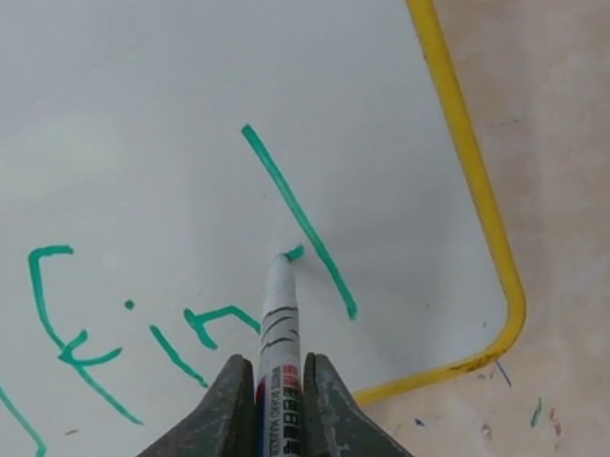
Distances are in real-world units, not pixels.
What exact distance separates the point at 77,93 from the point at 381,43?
0.081 m

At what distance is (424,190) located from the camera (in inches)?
7.62

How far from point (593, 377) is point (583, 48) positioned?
0.460 ft

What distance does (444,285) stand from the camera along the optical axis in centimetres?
21.2

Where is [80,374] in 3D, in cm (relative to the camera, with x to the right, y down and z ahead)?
(-8.1, 5.3, 23.5)

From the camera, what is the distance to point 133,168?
0.191 m

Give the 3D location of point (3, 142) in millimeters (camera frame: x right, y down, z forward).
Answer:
(-84, -24, 187)

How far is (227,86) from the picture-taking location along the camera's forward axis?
178 millimetres

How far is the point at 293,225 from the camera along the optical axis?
0.201 metres

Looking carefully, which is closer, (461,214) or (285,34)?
(285,34)

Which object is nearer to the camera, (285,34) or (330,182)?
(285,34)

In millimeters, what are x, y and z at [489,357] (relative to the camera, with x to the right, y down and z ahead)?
(65, 46, 232)

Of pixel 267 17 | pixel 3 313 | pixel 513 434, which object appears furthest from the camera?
pixel 513 434

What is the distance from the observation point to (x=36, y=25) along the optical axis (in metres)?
0.170

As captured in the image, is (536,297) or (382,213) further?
(536,297)

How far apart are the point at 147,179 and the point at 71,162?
22 mm

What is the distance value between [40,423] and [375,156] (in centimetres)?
16.6

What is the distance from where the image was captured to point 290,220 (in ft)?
0.656

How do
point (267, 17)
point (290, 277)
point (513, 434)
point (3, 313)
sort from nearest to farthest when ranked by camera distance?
point (267, 17), point (290, 277), point (3, 313), point (513, 434)

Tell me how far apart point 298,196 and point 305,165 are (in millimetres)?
10

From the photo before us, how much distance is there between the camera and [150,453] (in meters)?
0.088

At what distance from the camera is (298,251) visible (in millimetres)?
206
